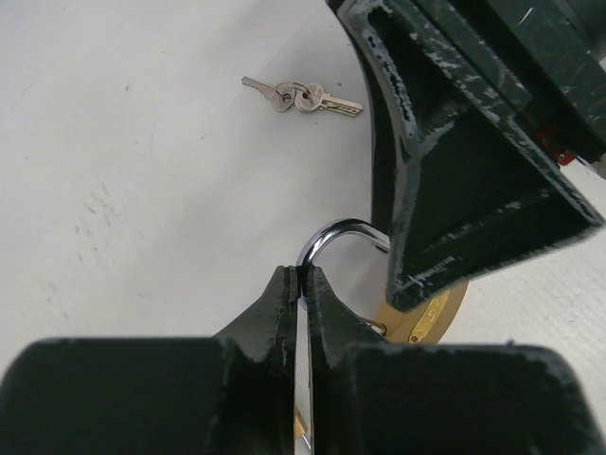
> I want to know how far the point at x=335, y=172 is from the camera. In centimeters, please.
24.2 cm from the camera.
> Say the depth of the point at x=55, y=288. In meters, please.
0.296 m, roughly.
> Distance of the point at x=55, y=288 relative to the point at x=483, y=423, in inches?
My estimate is 13.5 in.
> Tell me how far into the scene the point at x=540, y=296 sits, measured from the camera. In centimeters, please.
About 20.7 cm from the camera.
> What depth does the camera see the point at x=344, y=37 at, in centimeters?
24.6 cm from the camera.
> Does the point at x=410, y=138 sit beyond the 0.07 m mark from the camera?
yes
